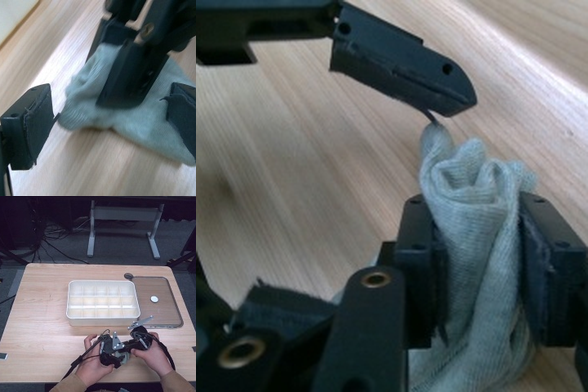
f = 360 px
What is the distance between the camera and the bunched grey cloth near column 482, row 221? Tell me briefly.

Somewhere near 8.0 centimetres.

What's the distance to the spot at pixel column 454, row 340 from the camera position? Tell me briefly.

8.2 centimetres or so.

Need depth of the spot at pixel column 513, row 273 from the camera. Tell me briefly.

I'd say 7.8 centimetres.

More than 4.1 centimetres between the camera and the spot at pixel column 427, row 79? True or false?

true

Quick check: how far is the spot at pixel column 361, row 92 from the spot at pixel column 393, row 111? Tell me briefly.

roughly 2.2 centimetres

